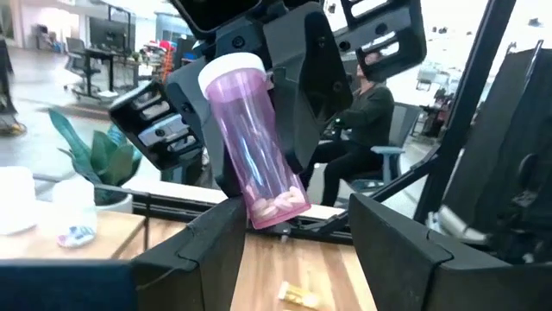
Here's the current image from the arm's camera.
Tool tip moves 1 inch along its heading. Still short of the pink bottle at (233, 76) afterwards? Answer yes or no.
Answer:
no
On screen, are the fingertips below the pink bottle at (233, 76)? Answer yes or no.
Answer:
Yes.
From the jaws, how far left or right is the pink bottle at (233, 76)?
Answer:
Something like 27 millimeters to the left.
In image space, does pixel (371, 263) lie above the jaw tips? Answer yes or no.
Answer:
No.
